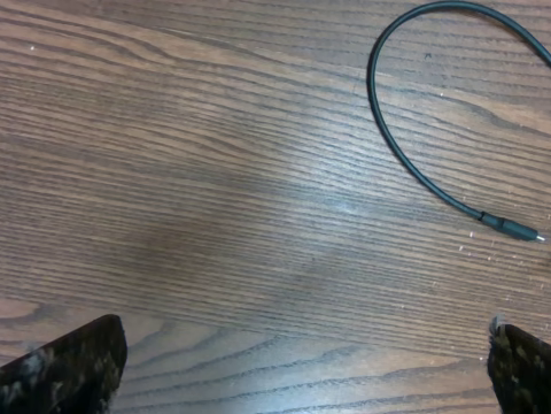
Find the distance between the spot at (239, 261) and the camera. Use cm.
22.2 cm
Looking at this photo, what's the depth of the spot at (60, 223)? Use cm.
22.1 cm
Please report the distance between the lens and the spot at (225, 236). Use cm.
22.1 cm
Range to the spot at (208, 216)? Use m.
0.221 m
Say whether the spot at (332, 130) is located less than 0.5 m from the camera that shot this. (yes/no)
yes
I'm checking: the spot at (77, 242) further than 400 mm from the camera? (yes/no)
no
